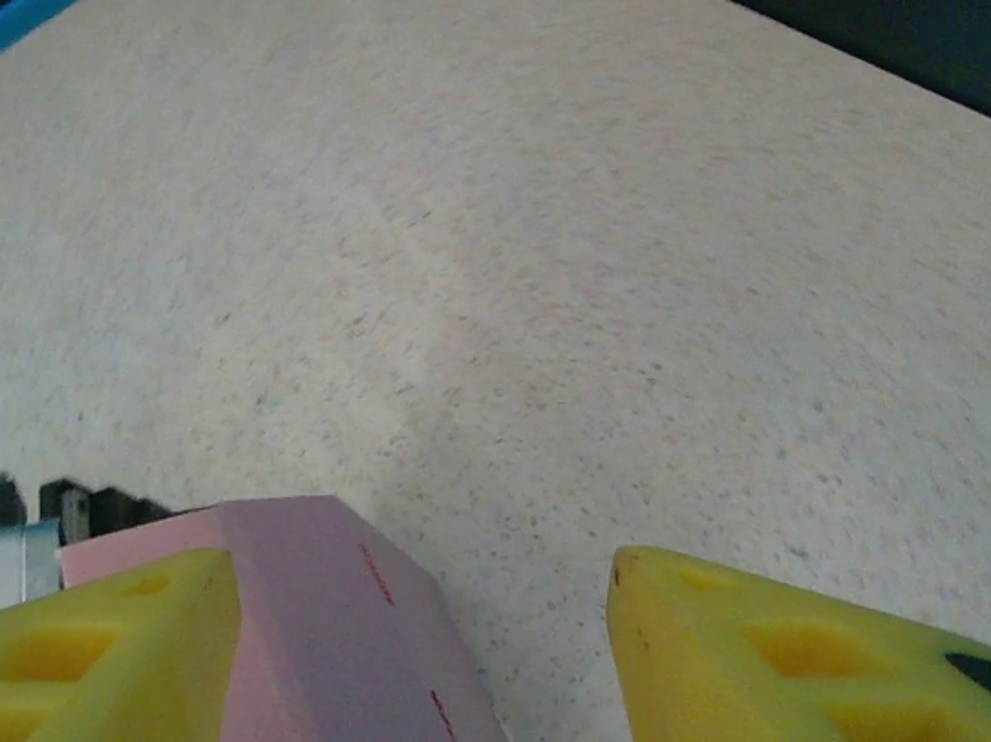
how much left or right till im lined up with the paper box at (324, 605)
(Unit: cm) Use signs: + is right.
-2.4

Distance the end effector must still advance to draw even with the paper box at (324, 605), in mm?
63

